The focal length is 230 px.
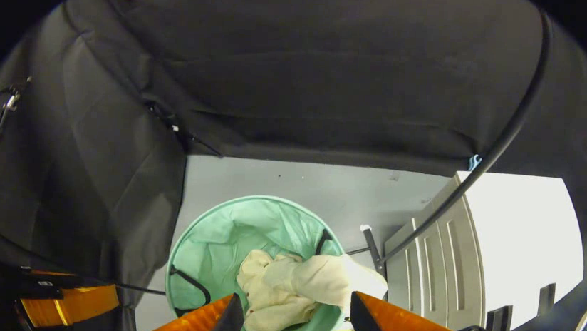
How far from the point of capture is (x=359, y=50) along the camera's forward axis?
2.005ft

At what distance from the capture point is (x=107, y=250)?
630 mm

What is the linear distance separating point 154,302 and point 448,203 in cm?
121.1

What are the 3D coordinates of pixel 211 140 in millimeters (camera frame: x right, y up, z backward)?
(-378, 143, -1017)

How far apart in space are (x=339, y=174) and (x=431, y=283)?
723 millimetres

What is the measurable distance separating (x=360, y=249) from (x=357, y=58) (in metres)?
0.85

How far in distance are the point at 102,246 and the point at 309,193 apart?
95.8cm

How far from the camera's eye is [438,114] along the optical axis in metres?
0.76

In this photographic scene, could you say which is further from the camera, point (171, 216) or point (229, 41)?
point (171, 216)

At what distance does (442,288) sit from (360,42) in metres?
0.79

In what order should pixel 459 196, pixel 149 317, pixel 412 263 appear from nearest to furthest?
1. pixel 459 196
2. pixel 412 263
3. pixel 149 317

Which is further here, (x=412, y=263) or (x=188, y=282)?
(x=412, y=263)

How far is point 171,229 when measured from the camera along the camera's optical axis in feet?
3.21

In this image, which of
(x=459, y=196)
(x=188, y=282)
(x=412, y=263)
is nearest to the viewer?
(x=459, y=196)

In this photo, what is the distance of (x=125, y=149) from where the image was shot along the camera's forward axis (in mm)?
741

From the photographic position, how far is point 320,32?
0.58 meters

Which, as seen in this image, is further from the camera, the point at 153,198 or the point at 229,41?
the point at 153,198

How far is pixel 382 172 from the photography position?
1.08 meters

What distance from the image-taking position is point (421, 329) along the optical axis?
2.76 inches

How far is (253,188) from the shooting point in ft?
3.44

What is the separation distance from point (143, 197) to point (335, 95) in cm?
91.6

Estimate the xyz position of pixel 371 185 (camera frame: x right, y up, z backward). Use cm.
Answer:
(37.6, -10.3, -104.9)

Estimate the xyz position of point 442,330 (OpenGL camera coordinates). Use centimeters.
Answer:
(7.4, -8.6, -6.3)
